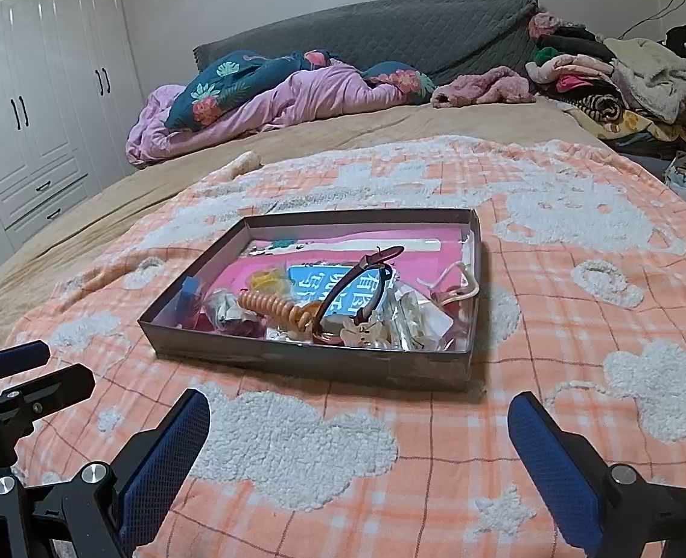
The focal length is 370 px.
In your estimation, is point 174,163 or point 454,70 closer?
point 174,163

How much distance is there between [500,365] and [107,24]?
3.37 m

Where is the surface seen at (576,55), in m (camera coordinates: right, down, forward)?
(1.072, -1.065, 1.239)

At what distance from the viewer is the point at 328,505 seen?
19.5 centimetres

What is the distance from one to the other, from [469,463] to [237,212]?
21.46 inches

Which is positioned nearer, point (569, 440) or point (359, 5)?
point (569, 440)

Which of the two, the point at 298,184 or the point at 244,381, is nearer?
the point at 244,381

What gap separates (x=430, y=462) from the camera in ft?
0.68

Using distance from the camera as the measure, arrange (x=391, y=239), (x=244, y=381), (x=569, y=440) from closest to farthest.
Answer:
1. (x=569, y=440)
2. (x=244, y=381)
3. (x=391, y=239)

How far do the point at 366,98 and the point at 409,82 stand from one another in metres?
0.21

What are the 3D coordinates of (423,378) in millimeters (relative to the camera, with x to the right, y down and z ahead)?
(55, 68, 245)

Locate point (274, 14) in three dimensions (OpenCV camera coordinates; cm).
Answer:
(-47.1, -175.6, 197.5)

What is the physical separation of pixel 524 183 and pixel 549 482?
56.9 cm

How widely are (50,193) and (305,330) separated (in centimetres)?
252.4

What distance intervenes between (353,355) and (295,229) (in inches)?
10.70

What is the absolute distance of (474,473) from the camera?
190 millimetres

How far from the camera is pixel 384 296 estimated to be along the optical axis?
299 millimetres

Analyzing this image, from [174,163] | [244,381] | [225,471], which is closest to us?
[225,471]

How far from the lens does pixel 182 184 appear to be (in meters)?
1.01

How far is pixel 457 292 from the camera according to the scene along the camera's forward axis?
27.3cm

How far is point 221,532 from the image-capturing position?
0.18m

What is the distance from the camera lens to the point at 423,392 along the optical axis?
252 millimetres

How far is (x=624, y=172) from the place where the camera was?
0.52m
